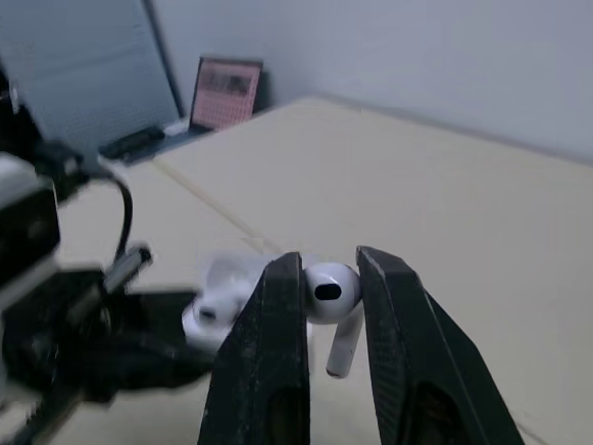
The camera depth at pixel column 22, row 290 is 6.9 inches.
Straight-line distance, pixel column 434, row 328 to the small white glossy earbud at pixel column 329, row 293: 1.2 inches.
The front-to-back separation from pixel column 359, row 254 back to pixel column 153, row 355 is 2.2 inches.
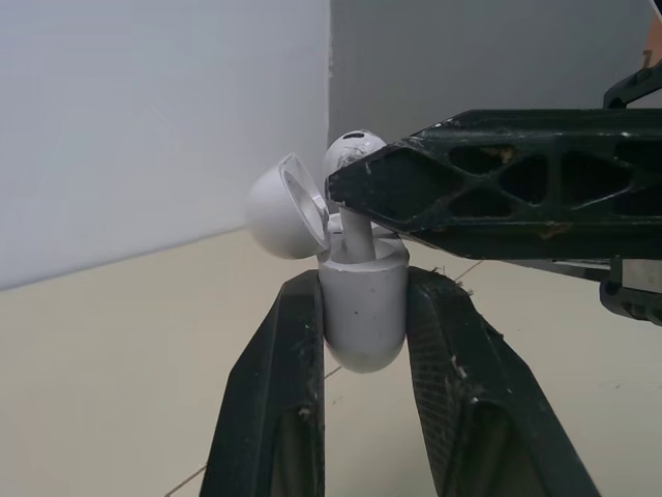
The camera depth at pixel column 41, row 260 is 20.1 inches.
Straight-line distance, the earbud case at pixel column 361, row 316 to pixel column 463, row 373: 1.0 inches.
